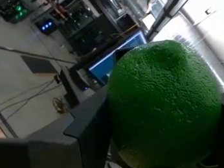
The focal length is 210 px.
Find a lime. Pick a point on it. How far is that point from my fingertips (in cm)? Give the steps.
Where the fingertips would meet: pixel (154, 97), depth ~ 11.0 cm
Lime: pixel (162, 97), depth ~ 7.9 cm
Forward = object depth - fingertip depth = 7.9 - 11.0 = -3.1 cm
Right of the fingertips ~ 0.0 cm
Down from the fingertips ~ -0.5 cm
Distance = sqrt(forward**2 + right**2 + down**2) = sqrt((-3.1)**2 + 0.0**2 + (-0.5)**2) = 3.1 cm
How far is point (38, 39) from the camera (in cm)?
524.6
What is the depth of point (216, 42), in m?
4.212
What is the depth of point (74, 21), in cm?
537.4
